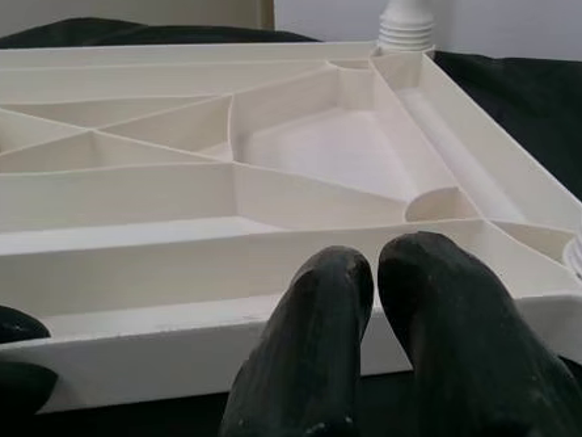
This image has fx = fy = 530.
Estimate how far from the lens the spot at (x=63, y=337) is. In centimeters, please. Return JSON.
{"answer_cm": 15.8}
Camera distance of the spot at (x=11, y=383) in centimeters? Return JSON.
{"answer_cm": 15.6}
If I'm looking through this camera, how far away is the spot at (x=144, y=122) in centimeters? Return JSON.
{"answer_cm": 30.2}
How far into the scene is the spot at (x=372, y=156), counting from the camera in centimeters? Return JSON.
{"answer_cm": 32.0}
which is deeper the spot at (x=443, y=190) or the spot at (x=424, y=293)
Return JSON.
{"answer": "spot at (x=443, y=190)"}
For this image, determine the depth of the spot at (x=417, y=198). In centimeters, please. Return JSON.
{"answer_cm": 25.2}
